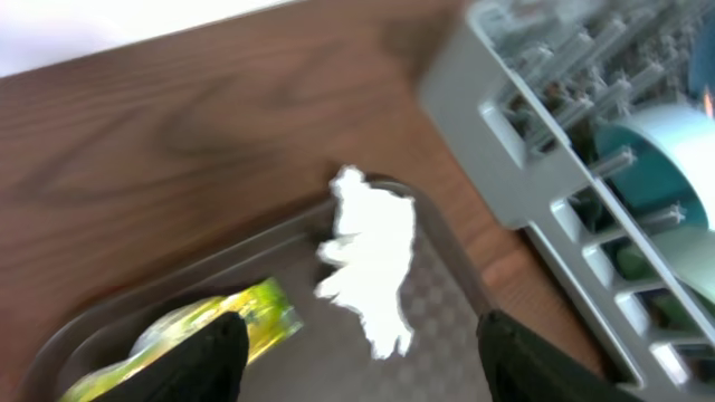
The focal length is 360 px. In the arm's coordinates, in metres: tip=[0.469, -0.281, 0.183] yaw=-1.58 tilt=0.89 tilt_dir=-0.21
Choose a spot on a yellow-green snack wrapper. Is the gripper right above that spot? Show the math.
Yellow-green snack wrapper: pixel (266, 312)
Going straight down, the gripper lands at: (295, 347)
Offset right in the image ≈ -0.023 m
Offset up in the image ≈ 0.022 m
Image right, in the arm's axes = (cos(yaw), sin(yaw)) = (cos(-1.58), sin(-1.58)) = (-0.009, -1.000)
Image up, in the arm's axes = (-sin(yaw), cos(yaw)) = (1.000, -0.009)
Move = offset right × image right + offset up × image up = -0.023 × (-0.009, -1.000) + 0.022 × (1.000, -0.009) = (0.022, 0.023) m
Goal = tip + move = (0.469, -0.281) + (0.022, 0.023) = (0.491, -0.258) m
Distance to move = √(0.022² + 0.023²) = 0.032 m
Lined up (within 0.02 m)? 0.032 ≥ 0.02, so no
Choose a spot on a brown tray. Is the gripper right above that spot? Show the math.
Brown tray: pixel (318, 367)
Going straight down, the gripper lands at: (295, 347)
Offset right in the image ≈ 0.017 m
Offset up in the image ≈ -0.014 m
Image right, in the arm's axes = (cos(yaw), sin(yaw)) = (cos(-1.58), sin(-1.58)) = (-0.009, -1.000)
Image up, in the arm's axes = (-sin(yaw), cos(yaw)) = (1.000, -0.009)
Move = offset right × image right + offset up × image up = 0.017 × (-0.009, -1.000) + (-0.014) × (1.000, -0.009) = (-0.014, -0.017) m
Goal = tip + move = (0.469, -0.281) + (-0.014, -0.017) = (0.455, -0.298) m
Distance to move = √((-0.014)² + (-0.017)²) = 0.022 m
Lined up (within 0.02 m)? 0.022 ≥ 0.02, so no
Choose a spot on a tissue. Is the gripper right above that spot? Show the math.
Tissue: pixel (369, 251)
Going straight down, the gripper lands at: (295, 347)
Offset right in the image ≈ 0.047 m
Offset up in the image ≈ 0.067 m
Image right, in the arm's axes = (cos(yaw), sin(yaw)) = (cos(-1.58), sin(-1.58)) = (-0.009, -1.000)
Image up, in the arm's axes = (-sin(yaw), cos(yaw)) = (1.000, -0.009)
Move = offset right × image right + offset up × image up = 0.047 × (-0.009, -1.000) + 0.067 × (1.000, -0.009) = (0.067, -0.048) m
Goal = tip + move = (0.469, -0.281) + (0.067, -0.048) = (0.536, -0.329) m
Distance to move = √(0.067² + (-0.048)²) = 0.082 m
Lined up (within 0.02 m)? 0.082 ≥ 0.02, so no
